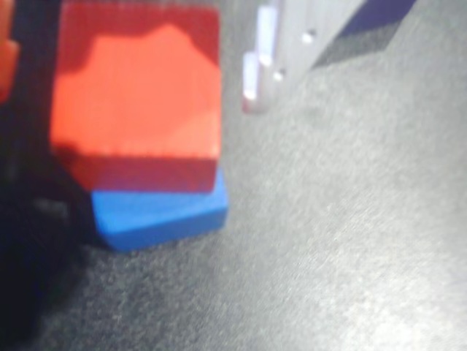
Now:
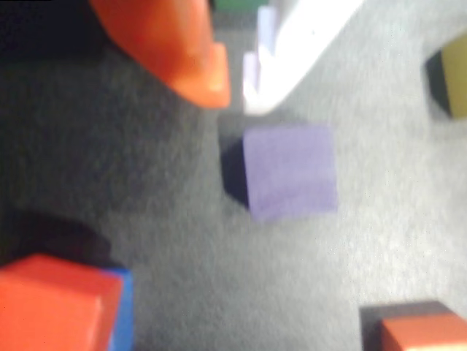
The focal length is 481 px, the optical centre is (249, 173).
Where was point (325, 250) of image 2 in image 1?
[400, 80]
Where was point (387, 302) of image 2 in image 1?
out of view
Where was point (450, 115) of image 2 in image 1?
out of view
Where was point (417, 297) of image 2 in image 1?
out of view
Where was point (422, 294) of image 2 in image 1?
out of view
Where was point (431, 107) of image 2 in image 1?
out of view
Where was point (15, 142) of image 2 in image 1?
out of view
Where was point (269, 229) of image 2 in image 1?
[333, 69]
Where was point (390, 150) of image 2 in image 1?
out of view
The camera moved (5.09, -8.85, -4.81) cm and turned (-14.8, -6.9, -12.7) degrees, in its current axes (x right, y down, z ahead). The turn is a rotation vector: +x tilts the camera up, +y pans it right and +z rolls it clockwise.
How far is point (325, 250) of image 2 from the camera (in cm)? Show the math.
Same point in image 1: (400, 80)
Lens distortion: small
With the camera's turn undone = (400, 80) rotated by (14.8, 6.9, 12.7) degrees = (516, -18)
Disparity in y = -18 − 250 = -268 px
Pixels from centre = -18 − 173 = -191 px
Depth = (focal length × move down − pixels from centre × move ahead) / disparity = (481 × (-8.85) − (-191) × (-4.81)) / (-268) = (-4256.85 − 918.71) / (-268) = -5175.56 / (-268) = 19.3 cm
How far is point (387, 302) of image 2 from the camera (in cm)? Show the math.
Same point in image 1: out of view, so can't triangulate
Depth ≈ 19.1 cm
